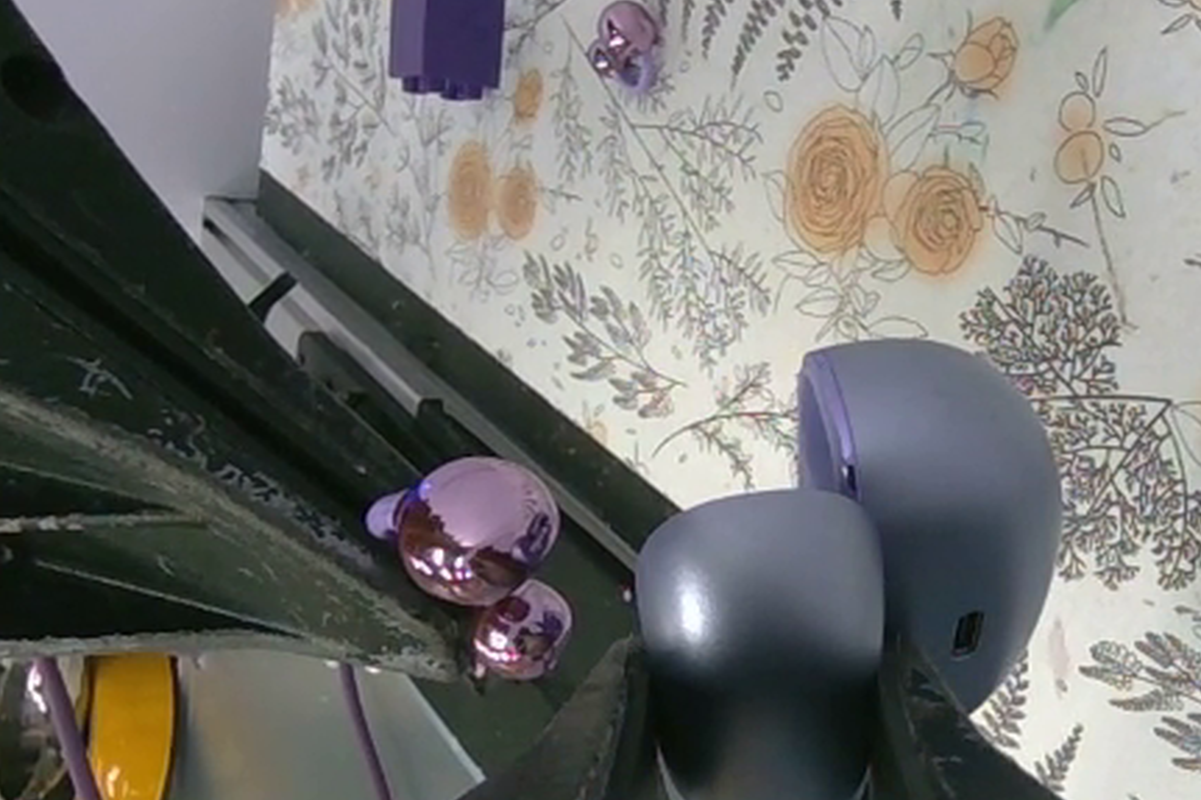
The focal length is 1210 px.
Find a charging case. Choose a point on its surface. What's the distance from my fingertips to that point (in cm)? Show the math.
Where the fingertips would meet: at (765, 664), depth ~ 14.9 cm
Charging case: at (920, 425), depth ~ 13.1 cm
Ahead = object depth - fingertip depth = 13.1 - 14.9 = -1.8 cm
Right of the fingertips ~ 1.7 cm
Down from the fingertips ~ -2.8 cm
Total distance = sqrt(ahead**2 + right**2 + down**2) = sqrt((-1.8)**2 + 1.7**2 + (-2.8)**2) = 3.7 cm
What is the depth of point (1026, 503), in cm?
13.4
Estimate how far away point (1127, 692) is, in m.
0.267
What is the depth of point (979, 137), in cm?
28.9
